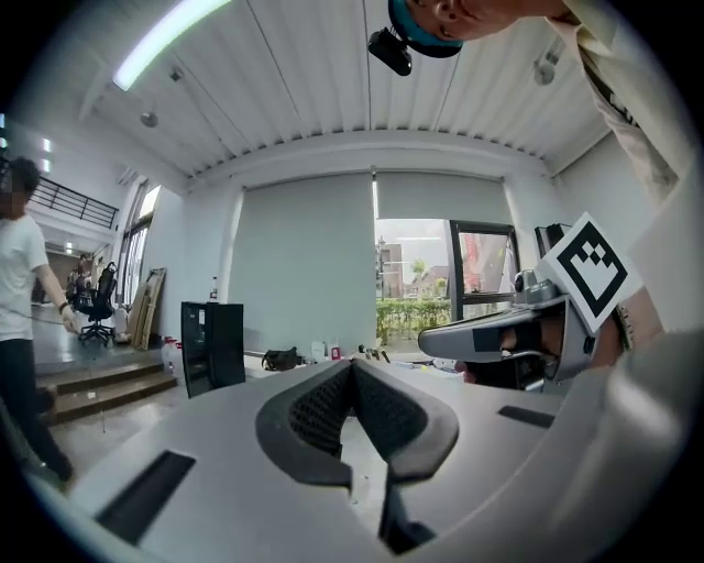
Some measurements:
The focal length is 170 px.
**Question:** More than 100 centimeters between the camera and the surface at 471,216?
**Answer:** Yes.

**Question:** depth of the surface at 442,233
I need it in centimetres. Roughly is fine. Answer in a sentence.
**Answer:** The photo places the surface at 442,233 at a depth of 171 centimeters.

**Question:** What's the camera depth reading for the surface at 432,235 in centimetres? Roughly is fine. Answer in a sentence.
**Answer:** In camera coordinates, the surface at 432,235 has a depth of 171 centimeters.

